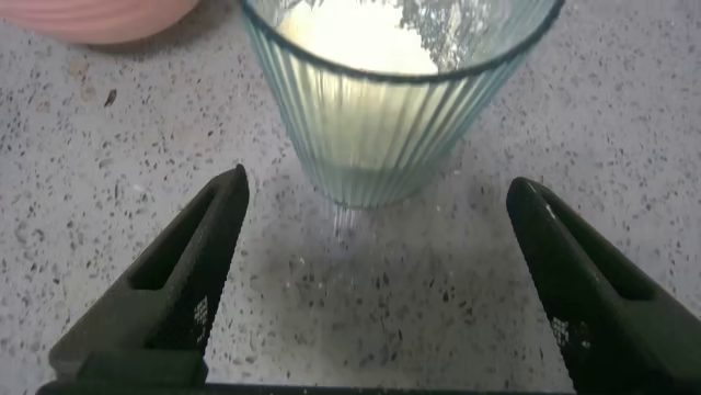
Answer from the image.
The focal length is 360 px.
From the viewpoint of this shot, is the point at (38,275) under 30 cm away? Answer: yes
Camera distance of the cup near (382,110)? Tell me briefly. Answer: Roughly 8.6 cm.
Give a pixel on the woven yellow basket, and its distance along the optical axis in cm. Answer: I can't answer that: there isn't a woven yellow basket in the photo.
